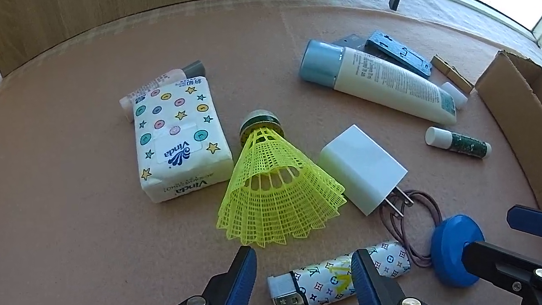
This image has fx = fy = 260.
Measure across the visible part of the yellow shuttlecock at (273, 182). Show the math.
Actual size ≈ 5.4 cm
Edge pixels: (225, 229), (303, 154)
Size in the image = √((303 − 225)² + (229 − 154)²) = 108 px
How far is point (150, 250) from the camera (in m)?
0.129
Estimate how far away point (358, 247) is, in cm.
14.9
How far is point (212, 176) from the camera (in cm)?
14.0
